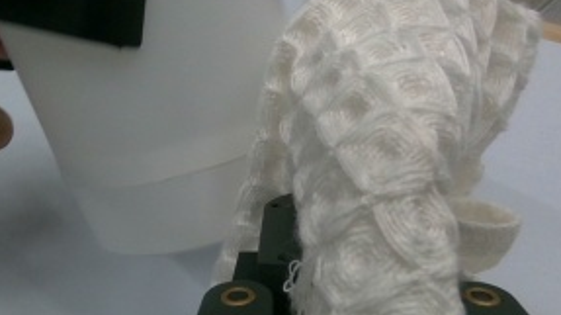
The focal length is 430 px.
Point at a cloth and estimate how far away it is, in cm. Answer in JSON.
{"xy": [395, 149], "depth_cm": 6.6}
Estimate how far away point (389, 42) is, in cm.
7.6
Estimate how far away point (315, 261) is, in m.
0.068
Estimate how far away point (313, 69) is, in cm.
8.3
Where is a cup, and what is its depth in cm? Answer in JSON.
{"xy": [151, 120], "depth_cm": 11.4}
